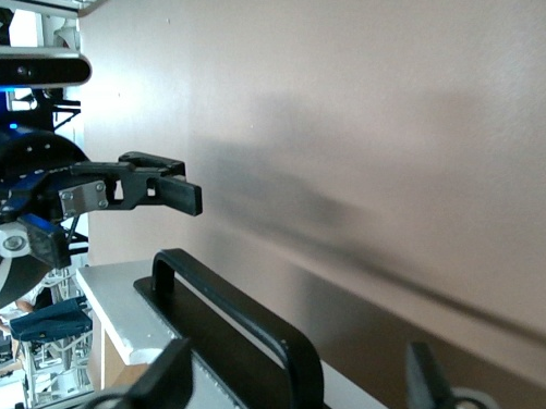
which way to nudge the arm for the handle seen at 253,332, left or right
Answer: left
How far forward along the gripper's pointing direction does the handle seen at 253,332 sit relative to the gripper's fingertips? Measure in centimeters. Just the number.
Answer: 1.2
